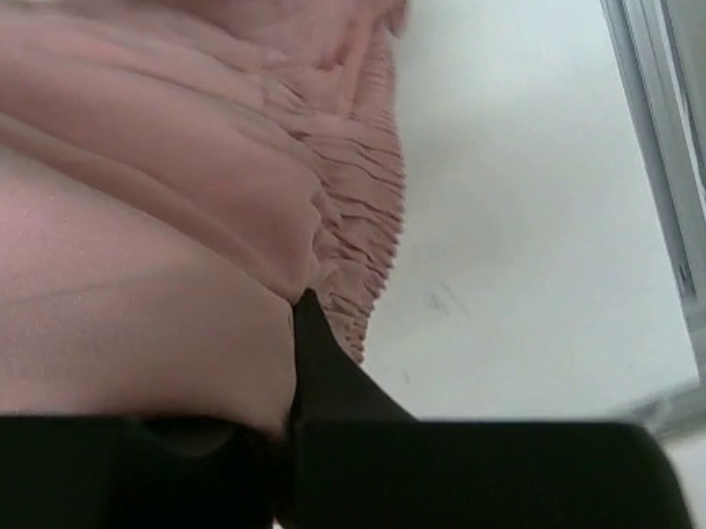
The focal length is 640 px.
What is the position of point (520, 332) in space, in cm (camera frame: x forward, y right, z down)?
(42.1, 10.7, 4.3)

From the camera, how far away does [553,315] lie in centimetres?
42.0

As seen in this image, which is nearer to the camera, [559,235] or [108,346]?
[108,346]

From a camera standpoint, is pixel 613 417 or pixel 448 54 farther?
pixel 613 417

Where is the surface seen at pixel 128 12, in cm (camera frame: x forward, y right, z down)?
(22.6, -8.3, -9.3)

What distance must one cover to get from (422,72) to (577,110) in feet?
0.31

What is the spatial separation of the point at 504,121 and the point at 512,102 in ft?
0.04

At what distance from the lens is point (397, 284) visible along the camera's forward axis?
0.40 meters

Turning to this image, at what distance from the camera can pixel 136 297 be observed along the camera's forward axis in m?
0.10

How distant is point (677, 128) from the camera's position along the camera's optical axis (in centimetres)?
38.9

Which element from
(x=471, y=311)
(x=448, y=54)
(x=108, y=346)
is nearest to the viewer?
(x=108, y=346)

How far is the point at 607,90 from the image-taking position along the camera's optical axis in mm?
368

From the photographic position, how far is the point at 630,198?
395mm

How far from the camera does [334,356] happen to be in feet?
0.33

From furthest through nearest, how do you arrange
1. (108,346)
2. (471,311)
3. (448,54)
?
1. (471,311)
2. (448,54)
3. (108,346)

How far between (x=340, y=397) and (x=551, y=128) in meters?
0.33

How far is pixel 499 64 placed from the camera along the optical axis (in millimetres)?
357

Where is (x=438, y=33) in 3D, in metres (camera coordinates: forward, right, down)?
(0.348, 0.047, -0.127)

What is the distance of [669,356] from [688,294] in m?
0.04

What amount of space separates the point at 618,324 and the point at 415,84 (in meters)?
0.21

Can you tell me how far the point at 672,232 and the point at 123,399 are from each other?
1.310 feet

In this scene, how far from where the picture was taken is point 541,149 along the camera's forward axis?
14.88 inches

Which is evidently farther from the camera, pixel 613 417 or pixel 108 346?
pixel 613 417
